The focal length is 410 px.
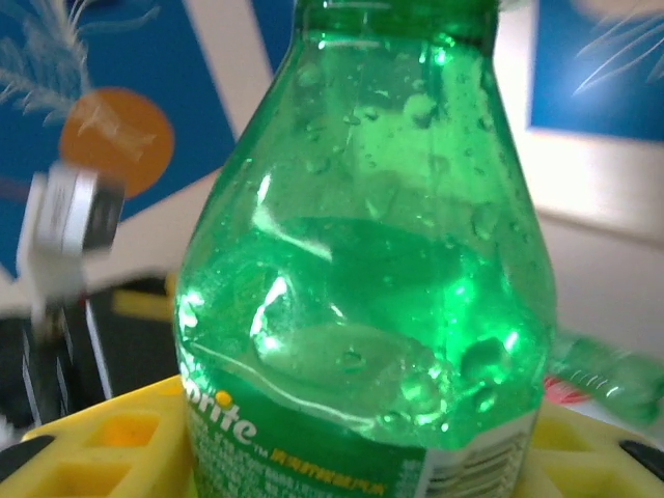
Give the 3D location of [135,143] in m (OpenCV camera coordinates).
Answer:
(-0.300, -0.162, 0.625)

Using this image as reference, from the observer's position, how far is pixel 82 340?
0.552ft

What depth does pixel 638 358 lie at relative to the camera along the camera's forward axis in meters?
0.361

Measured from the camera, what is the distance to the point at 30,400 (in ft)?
0.597

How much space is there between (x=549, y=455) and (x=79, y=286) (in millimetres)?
226

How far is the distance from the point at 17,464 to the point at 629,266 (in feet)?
2.077

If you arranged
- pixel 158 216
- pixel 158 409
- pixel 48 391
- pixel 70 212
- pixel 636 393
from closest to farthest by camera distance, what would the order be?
pixel 158 409
pixel 48 391
pixel 70 212
pixel 636 393
pixel 158 216

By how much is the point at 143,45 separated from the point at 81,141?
167mm

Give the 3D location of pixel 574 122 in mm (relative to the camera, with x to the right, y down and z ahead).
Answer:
(333, -172, 551)

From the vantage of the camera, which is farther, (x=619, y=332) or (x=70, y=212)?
(x=619, y=332)

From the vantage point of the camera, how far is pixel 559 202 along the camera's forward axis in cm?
62.7

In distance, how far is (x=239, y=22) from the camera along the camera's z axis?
2.209 feet

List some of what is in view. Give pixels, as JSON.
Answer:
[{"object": "green bottle", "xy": [363, 291]}]

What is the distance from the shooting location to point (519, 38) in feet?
1.782

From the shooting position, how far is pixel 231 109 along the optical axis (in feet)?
2.349

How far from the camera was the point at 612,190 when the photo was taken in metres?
0.559

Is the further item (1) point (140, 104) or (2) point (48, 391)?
(1) point (140, 104)
